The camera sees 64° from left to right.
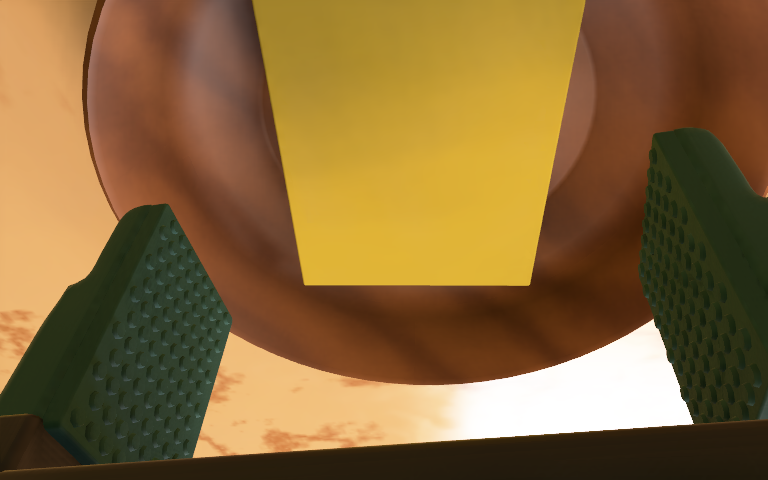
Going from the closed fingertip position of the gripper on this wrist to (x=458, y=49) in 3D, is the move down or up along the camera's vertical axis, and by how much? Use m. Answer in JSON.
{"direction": "up", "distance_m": 0.048}

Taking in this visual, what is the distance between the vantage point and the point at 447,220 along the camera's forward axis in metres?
0.195

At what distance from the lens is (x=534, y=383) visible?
1.021 feet

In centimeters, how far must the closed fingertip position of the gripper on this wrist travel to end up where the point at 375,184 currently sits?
5.7

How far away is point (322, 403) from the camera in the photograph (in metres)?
0.332

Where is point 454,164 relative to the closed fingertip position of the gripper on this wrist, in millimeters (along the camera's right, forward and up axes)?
(15, 48, 22)

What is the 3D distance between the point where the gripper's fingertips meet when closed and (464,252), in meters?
0.076

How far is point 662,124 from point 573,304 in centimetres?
7.1

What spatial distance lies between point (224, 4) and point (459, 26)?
2.69 inches

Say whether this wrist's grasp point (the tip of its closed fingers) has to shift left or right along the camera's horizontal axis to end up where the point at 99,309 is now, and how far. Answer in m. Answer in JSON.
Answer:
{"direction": "left", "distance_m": 0.055}

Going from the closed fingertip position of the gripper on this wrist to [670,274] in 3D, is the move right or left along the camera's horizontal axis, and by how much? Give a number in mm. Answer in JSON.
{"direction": "right", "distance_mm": 46}

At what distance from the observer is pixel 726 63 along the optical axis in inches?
6.32

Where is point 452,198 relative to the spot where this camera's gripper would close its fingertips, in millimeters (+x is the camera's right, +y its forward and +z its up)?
(15, 57, 13)

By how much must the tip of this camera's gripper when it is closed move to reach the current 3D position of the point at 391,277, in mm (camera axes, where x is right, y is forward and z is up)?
(-3, 83, -13)

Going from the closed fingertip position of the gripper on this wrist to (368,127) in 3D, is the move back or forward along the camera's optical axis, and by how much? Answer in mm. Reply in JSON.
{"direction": "forward", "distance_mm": 40}

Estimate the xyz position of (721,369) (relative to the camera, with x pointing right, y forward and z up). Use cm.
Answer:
(4.9, 8.9, -1.9)

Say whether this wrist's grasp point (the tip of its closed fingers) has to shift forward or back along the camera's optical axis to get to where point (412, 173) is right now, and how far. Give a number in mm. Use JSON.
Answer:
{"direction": "forward", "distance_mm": 51}

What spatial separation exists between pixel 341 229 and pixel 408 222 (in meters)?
0.022

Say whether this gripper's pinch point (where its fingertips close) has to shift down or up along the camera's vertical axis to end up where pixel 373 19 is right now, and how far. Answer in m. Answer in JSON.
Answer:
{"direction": "up", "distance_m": 0.054}

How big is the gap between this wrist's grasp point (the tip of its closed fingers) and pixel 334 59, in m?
0.056
